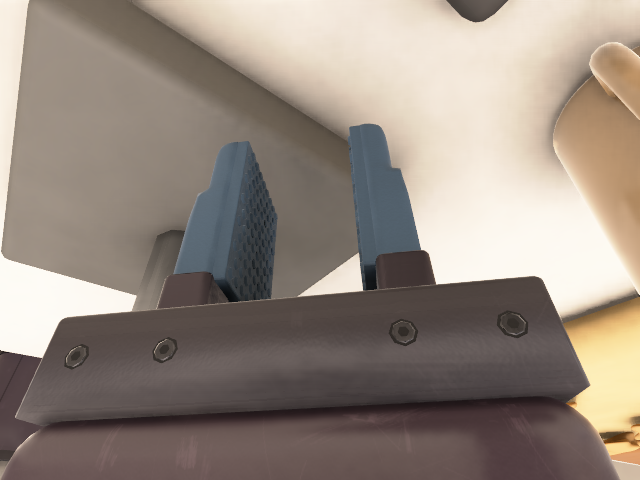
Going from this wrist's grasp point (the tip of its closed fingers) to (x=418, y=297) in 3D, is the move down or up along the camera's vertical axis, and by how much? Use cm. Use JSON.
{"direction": "down", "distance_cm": 3.3}

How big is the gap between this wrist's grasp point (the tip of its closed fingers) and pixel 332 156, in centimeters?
5.3

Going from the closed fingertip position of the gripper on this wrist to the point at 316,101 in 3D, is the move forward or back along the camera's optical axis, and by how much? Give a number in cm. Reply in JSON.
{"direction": "forward", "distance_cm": 5.3}

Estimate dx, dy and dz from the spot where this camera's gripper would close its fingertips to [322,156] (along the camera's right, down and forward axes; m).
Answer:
(0.005, -0.017, 0.043)

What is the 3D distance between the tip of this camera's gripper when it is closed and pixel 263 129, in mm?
42

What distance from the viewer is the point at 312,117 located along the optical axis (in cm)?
18.9

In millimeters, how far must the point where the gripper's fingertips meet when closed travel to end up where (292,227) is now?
77

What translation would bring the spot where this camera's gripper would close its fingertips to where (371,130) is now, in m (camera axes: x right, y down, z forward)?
(0.019, -0.010, -0.021)

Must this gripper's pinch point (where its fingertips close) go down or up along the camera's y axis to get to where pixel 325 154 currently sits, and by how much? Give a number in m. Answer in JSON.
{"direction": "up", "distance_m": 0.019}

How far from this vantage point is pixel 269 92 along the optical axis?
17.3cm

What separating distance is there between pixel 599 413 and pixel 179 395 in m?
0.625

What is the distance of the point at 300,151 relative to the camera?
0.544 ft

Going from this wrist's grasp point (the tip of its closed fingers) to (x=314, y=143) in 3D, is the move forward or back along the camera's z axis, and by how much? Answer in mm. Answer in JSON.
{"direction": "forward", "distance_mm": 44}

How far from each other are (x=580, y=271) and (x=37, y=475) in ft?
1.192

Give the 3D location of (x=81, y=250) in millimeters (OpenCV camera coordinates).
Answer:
(-143, 6, 219)

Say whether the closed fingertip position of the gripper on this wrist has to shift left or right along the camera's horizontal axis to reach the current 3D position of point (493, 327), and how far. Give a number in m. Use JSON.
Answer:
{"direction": "right", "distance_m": 0.033}

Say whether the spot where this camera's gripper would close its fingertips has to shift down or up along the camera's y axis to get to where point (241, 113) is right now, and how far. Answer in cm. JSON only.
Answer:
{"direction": "up", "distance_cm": 3.0}

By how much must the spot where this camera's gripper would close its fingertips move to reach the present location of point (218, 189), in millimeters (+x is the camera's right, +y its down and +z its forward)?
(-24, 8, -27)

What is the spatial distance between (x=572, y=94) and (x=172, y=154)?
0.638 ft

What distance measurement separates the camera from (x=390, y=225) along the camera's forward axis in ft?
0.279
